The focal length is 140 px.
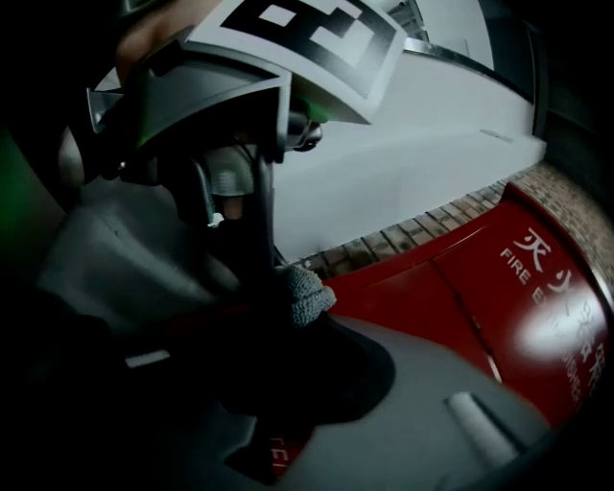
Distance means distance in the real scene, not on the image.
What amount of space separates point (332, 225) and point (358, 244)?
0.094 m

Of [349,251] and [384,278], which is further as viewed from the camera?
[349,251]

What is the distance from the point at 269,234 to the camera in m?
0.088

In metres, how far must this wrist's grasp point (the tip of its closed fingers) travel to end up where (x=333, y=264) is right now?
0.282

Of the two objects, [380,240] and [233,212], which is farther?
[380,240]

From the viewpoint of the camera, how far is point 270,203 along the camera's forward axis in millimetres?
76

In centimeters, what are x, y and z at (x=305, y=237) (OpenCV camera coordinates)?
(0.1, -0.9, 37.9)

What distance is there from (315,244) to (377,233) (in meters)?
0.184

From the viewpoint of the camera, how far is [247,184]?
69 mm

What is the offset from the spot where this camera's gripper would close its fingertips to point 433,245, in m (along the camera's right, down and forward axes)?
(0.129, -0.048, 0.006)

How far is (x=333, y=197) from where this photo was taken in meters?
0.334

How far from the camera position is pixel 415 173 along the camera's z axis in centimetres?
32.1

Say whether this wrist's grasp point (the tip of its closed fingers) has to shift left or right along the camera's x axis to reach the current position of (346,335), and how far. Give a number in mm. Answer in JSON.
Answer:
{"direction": "right", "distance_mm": 25}

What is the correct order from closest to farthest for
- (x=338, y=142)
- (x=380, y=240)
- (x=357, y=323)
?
(x=357, y=323) < (x=338, y=142) < (x=380, y=240)

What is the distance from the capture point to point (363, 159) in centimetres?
32.1

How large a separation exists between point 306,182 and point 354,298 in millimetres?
282

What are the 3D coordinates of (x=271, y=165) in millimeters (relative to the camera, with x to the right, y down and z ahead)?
(-17, -37, 66)

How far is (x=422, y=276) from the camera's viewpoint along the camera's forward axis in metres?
0.100

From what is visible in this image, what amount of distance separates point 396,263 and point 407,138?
0.405m

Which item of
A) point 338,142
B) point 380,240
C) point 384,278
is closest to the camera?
point 384,278

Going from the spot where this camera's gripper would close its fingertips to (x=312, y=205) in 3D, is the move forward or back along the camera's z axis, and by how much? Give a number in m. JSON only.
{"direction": "forward", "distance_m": 0.232}

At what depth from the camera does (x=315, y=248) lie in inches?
16.12

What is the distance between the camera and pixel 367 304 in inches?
4.04

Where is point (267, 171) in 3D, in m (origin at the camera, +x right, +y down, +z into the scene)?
(-0.019, -0.034, 0.066)

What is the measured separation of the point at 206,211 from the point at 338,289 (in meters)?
0.114

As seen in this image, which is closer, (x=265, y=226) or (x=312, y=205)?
(x=265, y=226)

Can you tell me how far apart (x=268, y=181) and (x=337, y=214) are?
0.306m
